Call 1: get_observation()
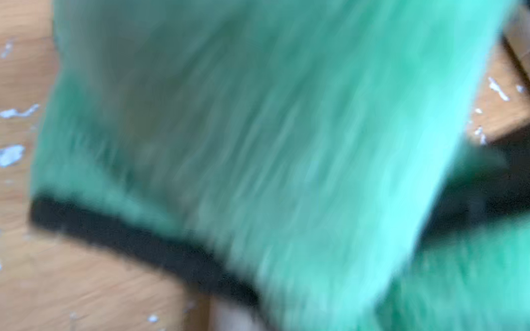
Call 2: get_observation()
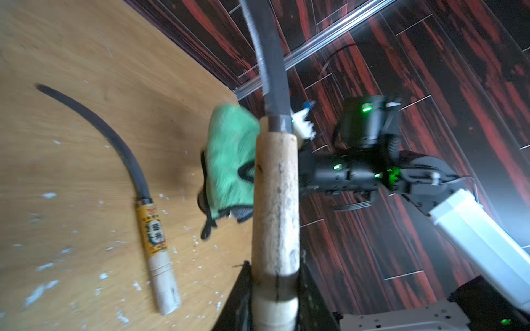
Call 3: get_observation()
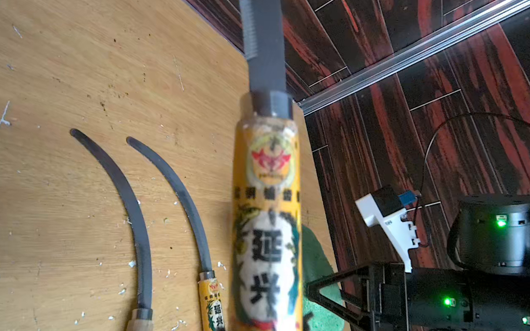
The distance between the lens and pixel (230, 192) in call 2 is 24cm.
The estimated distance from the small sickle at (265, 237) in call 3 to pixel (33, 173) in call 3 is 23cm.
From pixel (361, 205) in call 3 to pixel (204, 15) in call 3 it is 42cm.
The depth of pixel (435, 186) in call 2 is 23cm.
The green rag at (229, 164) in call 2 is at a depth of 25cm.
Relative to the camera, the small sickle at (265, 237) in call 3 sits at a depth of 6cm.
